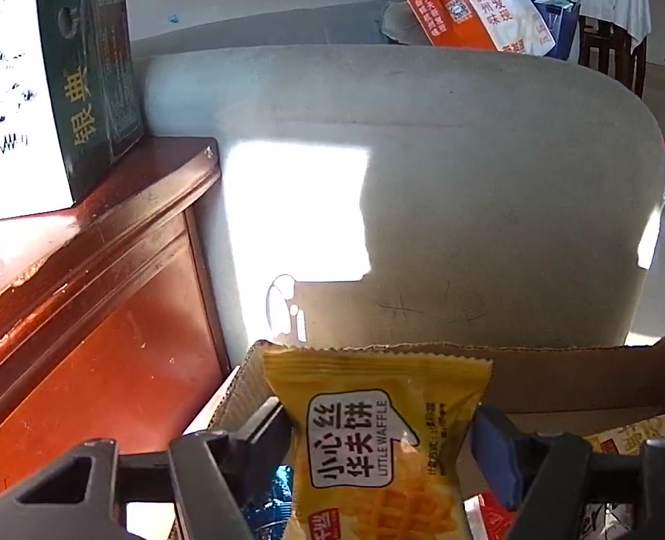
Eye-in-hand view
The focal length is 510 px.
Give me the depth of the spot at column 629, row 122. Use inches. Answer in JSON.
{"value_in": 9}
What's the distance to the yellow waffle packet at column 377, row 460 from the camera position (inches)? Answer in JSON.
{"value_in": 5}
Distance from the red wooden cabinet at column 47, row 351 to the spot at column 408, row 422 (inches)? Answer in JSON.
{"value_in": 8}
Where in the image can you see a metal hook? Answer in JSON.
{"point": null}
Does the spot at column 332, row 243 lie beyond 20 inches of the camera? Answer in JSON.
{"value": false}
